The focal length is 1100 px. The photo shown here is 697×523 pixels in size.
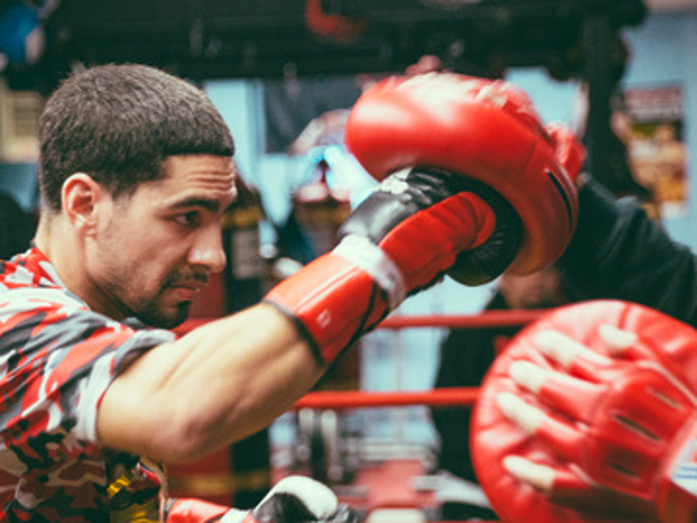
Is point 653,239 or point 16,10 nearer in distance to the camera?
point 653,239

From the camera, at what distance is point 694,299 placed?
1.50 meters

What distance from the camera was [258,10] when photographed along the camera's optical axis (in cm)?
465

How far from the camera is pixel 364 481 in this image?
24.1 feet

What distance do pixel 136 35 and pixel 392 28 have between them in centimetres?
118

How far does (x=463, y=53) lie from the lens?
508cm

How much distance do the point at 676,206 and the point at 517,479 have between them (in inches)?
349

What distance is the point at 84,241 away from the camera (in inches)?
48.8

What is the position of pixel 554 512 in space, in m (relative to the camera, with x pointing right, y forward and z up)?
(0.19, 1.02, -0.23)

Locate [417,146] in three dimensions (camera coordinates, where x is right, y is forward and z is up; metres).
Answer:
(0.08, 1.25, 0.13)

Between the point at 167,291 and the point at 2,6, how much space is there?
12.7 feet

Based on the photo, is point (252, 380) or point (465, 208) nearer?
point (252, 380)

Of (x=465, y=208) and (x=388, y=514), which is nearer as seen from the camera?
(x=465, y=208)

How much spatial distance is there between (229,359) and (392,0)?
397 cm

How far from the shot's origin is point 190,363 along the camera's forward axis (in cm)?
96

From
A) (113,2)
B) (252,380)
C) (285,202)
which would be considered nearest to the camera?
(252,380)

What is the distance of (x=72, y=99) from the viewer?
47.9 inches

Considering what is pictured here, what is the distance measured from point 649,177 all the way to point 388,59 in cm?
480

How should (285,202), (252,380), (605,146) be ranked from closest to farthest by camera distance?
(252,380) < (605,146) < (285,202)

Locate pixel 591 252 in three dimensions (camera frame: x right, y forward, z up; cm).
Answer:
(34, 154, 1)

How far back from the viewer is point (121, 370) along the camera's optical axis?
98 centimetres

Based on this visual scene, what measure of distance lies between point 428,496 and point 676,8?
549 cm

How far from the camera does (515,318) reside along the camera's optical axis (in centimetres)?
223
